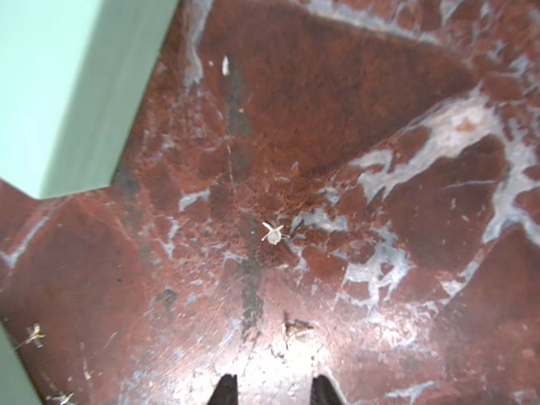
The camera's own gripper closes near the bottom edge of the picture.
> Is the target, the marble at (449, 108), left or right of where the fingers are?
Right!
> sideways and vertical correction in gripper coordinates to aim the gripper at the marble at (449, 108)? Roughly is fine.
Shift 6 cm to the right and 7 cm up.
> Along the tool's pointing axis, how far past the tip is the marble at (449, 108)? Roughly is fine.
Still 5 cm.
